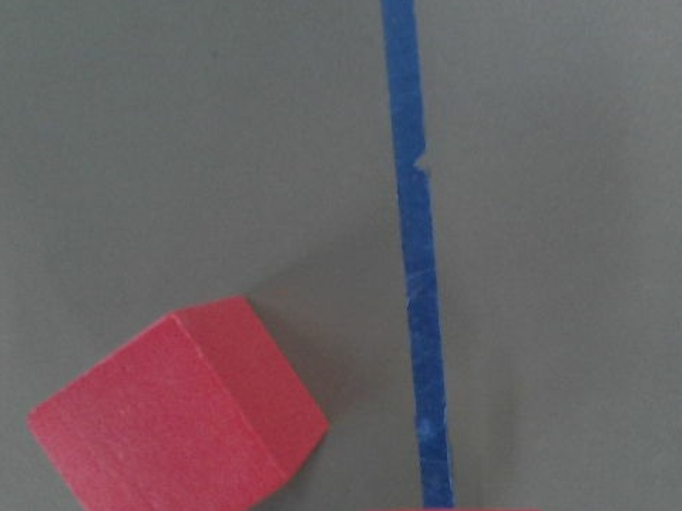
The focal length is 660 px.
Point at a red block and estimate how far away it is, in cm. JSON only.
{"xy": [194, 420], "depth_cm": 14.6}
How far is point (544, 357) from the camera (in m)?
0.191
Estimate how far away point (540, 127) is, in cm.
18.6
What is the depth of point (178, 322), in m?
0.145
